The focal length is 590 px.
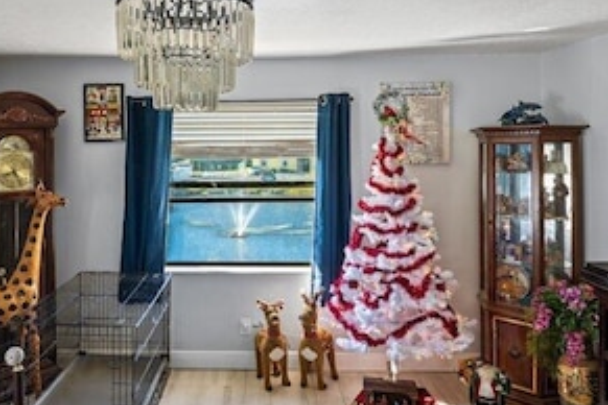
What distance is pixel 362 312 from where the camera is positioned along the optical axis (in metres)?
3.94

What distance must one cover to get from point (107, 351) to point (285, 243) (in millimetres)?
1563

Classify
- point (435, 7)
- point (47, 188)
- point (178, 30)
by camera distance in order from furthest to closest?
point (47, 188) > point (435, 7) > point (178, 30)

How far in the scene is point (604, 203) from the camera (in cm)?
390

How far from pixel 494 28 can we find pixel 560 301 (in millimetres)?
1641

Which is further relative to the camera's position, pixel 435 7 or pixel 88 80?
pixel 88 80

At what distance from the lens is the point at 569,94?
4.32 meters

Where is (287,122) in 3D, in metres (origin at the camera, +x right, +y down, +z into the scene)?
(-0.15, -0.62, 4.58)

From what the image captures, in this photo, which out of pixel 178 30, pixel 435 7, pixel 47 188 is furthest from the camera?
pixel 47 188

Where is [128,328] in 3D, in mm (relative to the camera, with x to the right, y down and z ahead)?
(-1177, 840, 3833)

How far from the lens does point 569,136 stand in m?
4.00

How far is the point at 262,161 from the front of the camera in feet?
15.1

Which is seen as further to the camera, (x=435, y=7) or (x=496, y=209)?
(x=496, y=209)

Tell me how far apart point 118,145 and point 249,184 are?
3.48 ft

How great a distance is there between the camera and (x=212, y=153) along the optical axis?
4.58 meters

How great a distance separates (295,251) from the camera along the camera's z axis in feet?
15.4

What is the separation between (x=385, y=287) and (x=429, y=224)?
53 cm

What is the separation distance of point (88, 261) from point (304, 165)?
1835mm

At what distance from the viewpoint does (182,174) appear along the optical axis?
4593 mm

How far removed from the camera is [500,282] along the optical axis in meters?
4.24

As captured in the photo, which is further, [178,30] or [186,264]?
[186,264]

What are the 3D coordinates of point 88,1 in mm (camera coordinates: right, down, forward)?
(-1016, -945, 2690)

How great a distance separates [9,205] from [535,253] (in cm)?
358
